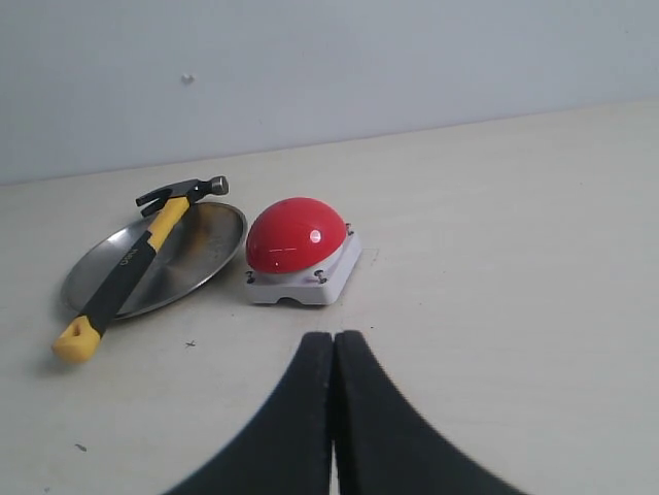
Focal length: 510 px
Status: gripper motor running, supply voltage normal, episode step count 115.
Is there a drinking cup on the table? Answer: No, there isn't one.
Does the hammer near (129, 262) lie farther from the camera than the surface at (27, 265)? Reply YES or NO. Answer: NO
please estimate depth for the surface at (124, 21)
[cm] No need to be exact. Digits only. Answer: 73
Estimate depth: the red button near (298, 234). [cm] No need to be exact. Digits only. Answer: 43
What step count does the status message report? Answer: The status message reports a step count of 115.
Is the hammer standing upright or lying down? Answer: The hammer is lying down.
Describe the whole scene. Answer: A pale tabletop stands against a plain light wall, with most of its surface empty. On the left, a yellow and black hammer rests on a round metal tray, next to a red domed button on a white base. The dark, pointed tip of a gripper reaches in from the bottom of the view.
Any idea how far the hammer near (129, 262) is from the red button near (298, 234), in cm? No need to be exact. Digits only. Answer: 18
